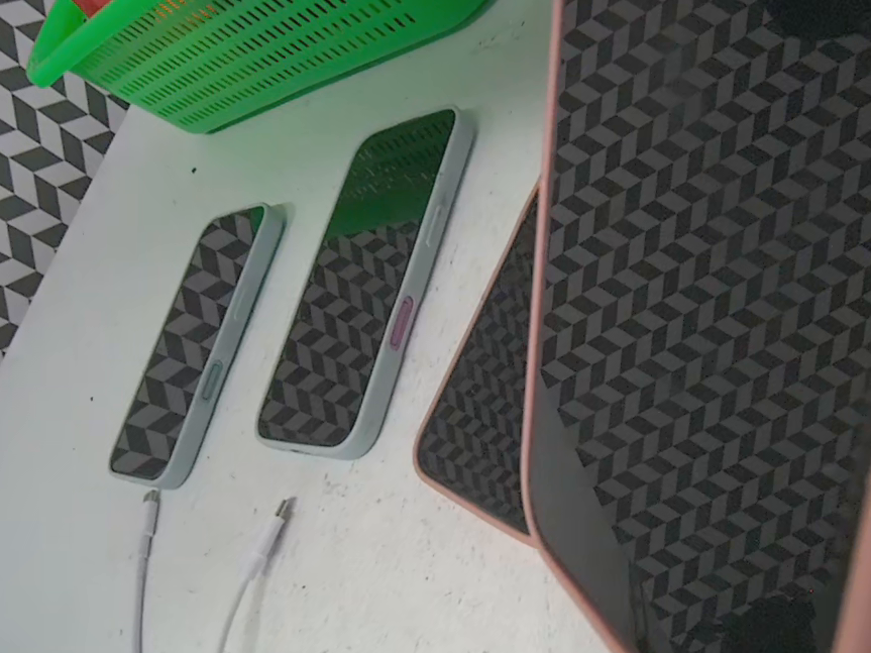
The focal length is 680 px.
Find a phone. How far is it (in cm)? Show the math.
Position in the image: (322, 415)
Opposite edges: (309, 452), (425, 115)
Span in pixels = sqrt((425 - 309)^2 + (452 - 115)^2) = 356 px
Physical span ≈ 14.2 cm
Depth = focal length * physical span / span in pixels = 680 * 14.2 / 356 = 27.1 cm
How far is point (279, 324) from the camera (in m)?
0.32
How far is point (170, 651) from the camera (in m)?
0.28
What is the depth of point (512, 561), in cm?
20.0
